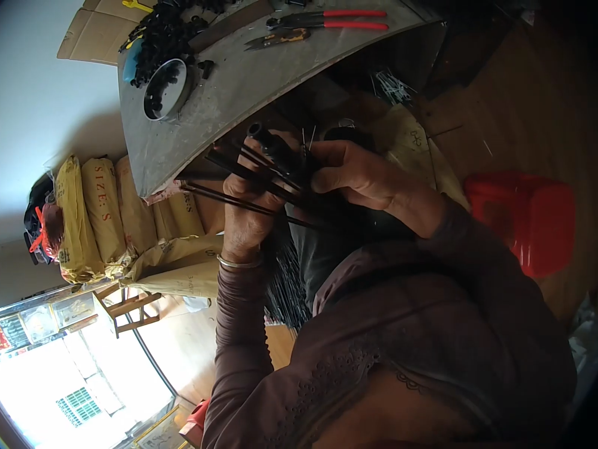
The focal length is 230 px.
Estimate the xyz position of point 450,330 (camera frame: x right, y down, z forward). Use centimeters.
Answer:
(13.6, 9.3, 15.6)

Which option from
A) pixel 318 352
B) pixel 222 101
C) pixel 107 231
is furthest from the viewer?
pixel 107 231

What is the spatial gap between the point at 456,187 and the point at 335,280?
851mm

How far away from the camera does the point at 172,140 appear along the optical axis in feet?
1.280

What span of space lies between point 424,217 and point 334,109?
2.996 ft

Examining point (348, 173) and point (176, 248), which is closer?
point (348, 173)

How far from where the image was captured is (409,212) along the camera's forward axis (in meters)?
0.254

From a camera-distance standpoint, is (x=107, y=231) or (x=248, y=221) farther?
(x=107, y=231)

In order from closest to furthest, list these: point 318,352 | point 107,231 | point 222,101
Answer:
1. point 318,352
2. point 222,101
3. point 107,231

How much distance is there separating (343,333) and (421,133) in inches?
40.44

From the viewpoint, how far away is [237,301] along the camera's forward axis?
293mm

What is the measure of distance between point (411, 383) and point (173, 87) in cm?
63.6

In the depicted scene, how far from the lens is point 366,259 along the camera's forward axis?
0.375 meters

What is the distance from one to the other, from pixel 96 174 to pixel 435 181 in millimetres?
1749

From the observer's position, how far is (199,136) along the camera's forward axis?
36.6cm

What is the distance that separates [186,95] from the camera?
0.357 meters

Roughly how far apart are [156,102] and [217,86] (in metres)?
0.180

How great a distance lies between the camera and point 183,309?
1649mm

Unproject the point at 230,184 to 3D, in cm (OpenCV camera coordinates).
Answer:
(-6.8, -4.0, 22.0)

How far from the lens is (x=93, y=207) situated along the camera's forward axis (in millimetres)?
825

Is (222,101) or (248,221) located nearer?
(248,221)

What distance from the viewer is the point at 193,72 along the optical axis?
35.5cm

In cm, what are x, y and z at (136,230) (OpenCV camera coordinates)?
(-80.8, 3.1, 94.6)
